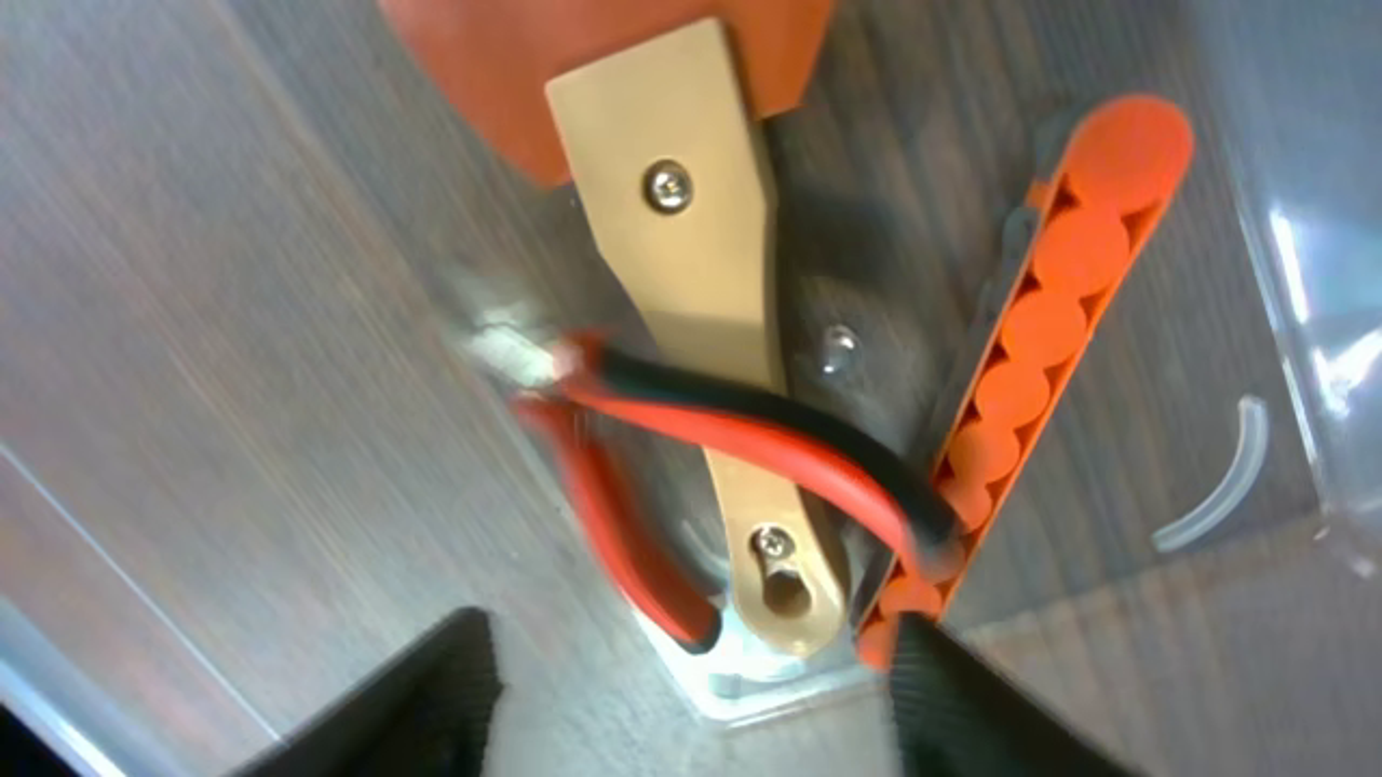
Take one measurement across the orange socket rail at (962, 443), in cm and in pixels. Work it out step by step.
True span ≈ 11.9 cm
Opposite edges: (857, 636), (1154, 97)
Span in pixels = √((1154 − 857)² + (636 − 97)²) = 615 px
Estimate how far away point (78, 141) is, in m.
0.163
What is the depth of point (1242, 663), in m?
0.172
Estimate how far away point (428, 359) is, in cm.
17.1
